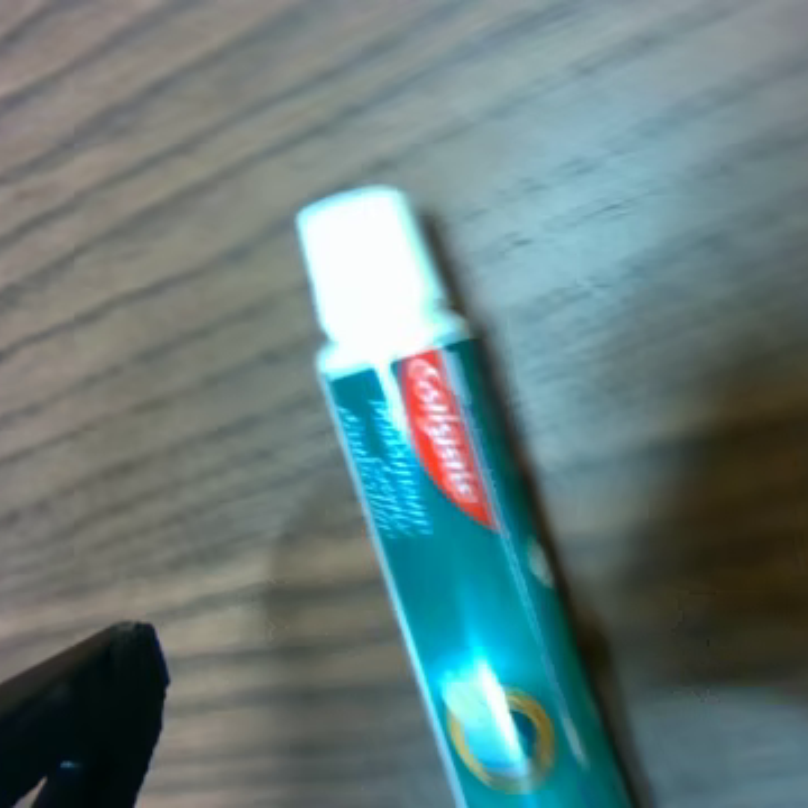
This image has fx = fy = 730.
Operator: For alignment with the green Colgate toothpaste tube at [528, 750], what lateral step should the arm take in cm? Use signs: + is right.
Robot: 0.4
Operator: In image space from the wrist cam, does the gripper go up or down toward the green Colgate toothpaste tube?
Robot: down
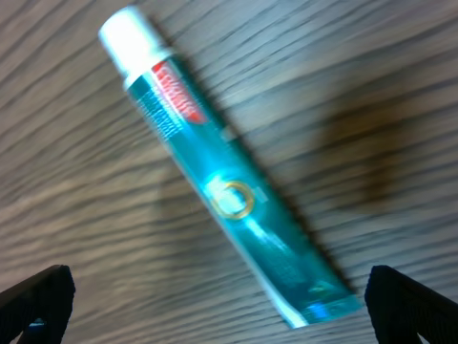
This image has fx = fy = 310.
Operator: For alignment with the green Colgate toothpaste tube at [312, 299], what lateral step should the arm take in cm? Count right as positive.
Robot: 4.0
Operator: In image space from the wrist cam, does the gripper go up or down toward the green Colgate toothpaste tube?
Robot: down
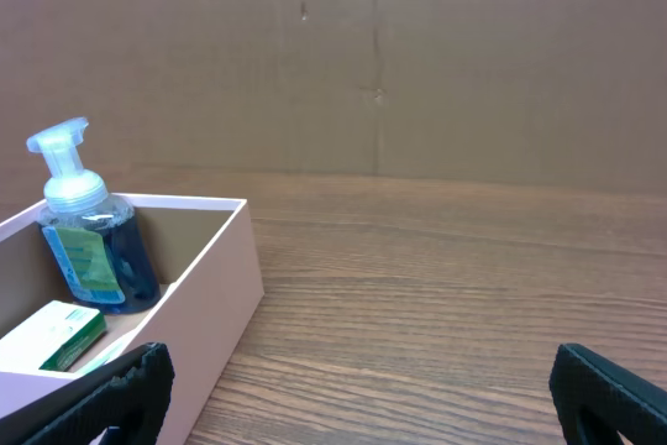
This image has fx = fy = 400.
Operator: For alignment with the small box at [195, 229], what lateral step should the arm take in cm? Count right as positive.
Robot: -14.8
